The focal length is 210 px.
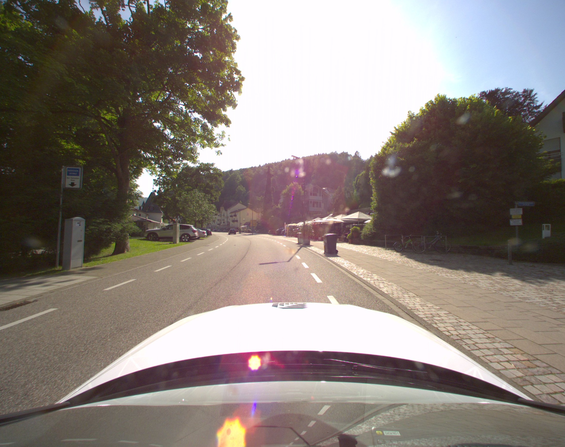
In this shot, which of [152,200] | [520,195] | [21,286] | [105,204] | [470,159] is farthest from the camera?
[152,200]

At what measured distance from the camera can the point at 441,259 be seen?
8.82 metres

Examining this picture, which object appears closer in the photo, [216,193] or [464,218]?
[464,218]

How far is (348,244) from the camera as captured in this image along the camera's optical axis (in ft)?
55.5

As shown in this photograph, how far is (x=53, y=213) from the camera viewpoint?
280 inches

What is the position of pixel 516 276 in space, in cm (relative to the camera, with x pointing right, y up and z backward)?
(611, -142, -561)

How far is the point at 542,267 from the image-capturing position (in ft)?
21.0

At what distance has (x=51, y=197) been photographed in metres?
7.20

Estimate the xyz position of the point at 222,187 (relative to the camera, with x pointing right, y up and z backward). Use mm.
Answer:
(-17939, 9705, -59572)

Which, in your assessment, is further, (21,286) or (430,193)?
(430,193)

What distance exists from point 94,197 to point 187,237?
1175 cm

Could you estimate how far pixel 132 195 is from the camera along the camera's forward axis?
1221 centimetres

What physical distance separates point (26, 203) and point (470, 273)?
1359 centimetres

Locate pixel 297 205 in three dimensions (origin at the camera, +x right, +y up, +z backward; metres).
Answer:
(3.07, 4.55, -56.83)

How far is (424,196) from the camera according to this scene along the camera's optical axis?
13464 mm

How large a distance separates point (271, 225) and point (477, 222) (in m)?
45.3

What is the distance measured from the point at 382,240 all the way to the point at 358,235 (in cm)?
289

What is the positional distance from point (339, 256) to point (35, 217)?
1135 cm

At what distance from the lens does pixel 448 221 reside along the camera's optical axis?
43.4 ft

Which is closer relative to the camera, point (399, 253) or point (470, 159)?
point (399, 253)

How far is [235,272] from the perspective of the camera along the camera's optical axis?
688 centimetres

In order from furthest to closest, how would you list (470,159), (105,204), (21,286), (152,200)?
(152,200) → (470,159) → (105,204) → (21,286)

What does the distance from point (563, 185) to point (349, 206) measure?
124 feet
